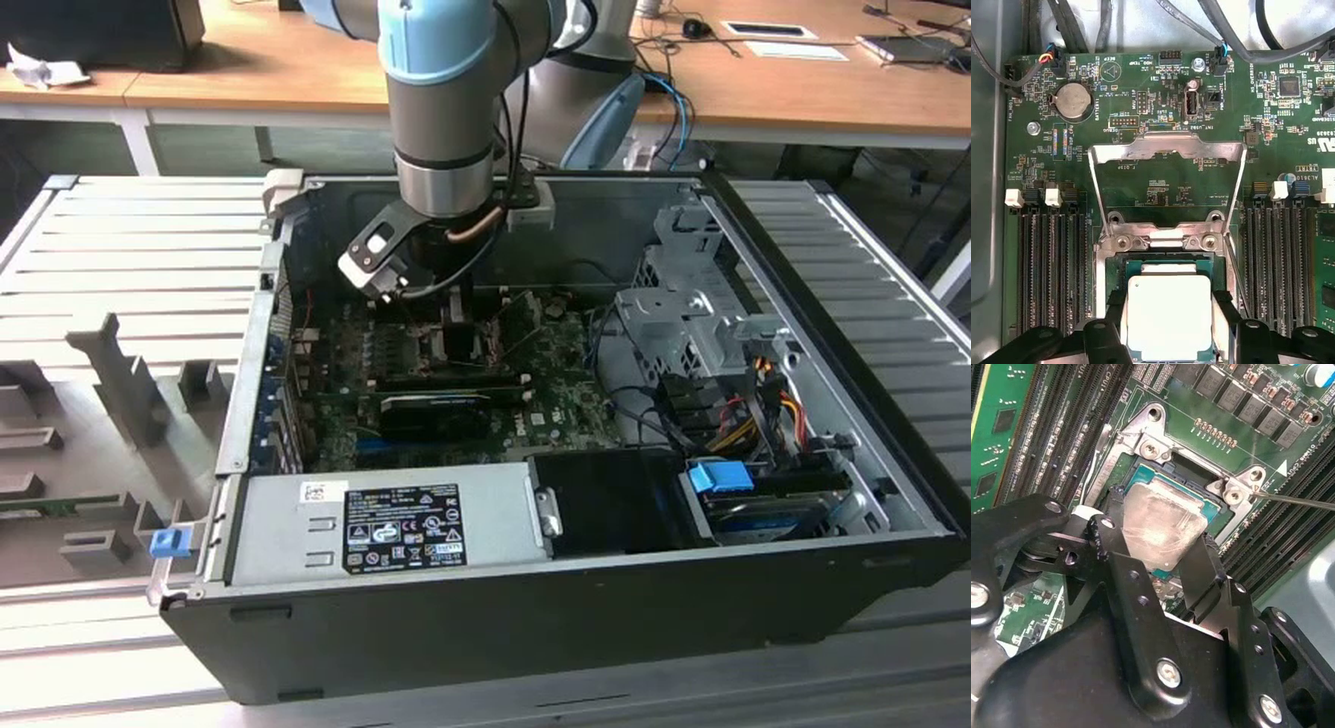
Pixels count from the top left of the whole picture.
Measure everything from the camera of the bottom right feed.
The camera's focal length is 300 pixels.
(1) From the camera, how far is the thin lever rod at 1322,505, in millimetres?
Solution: Somewhere near 111 mm.
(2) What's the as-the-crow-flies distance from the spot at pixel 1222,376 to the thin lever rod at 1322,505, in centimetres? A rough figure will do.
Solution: Approximately 6 cm.
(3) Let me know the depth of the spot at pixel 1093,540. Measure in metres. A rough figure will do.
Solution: It's roughly 0.10 m from the lens.
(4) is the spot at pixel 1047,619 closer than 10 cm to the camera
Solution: no
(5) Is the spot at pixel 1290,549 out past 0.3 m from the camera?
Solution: no
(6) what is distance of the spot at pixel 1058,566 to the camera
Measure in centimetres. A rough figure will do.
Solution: About 10 cm from the camera.
